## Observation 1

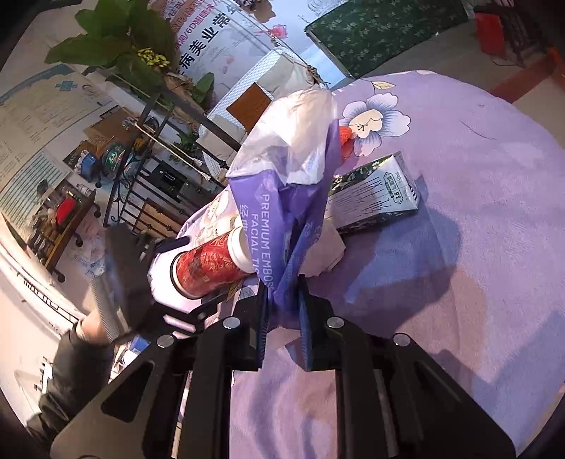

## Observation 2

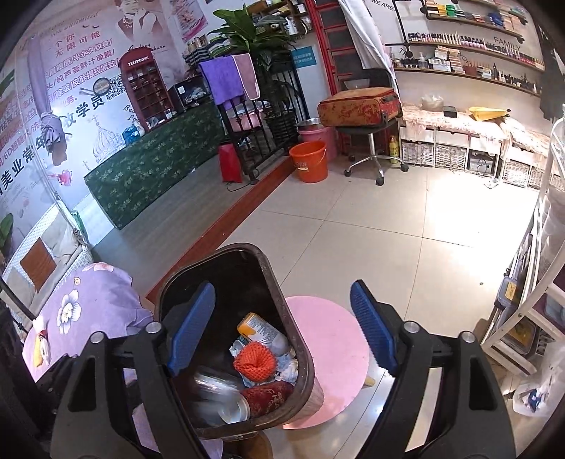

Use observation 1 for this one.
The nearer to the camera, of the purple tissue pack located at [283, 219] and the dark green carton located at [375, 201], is the purple tissue pack.
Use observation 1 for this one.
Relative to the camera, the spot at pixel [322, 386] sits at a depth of 14.5cm.
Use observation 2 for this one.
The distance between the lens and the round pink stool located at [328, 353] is 42.2cm.
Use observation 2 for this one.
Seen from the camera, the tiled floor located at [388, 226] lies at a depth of 107.9cm.
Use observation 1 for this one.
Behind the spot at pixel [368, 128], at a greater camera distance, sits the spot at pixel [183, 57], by 150.2cm.
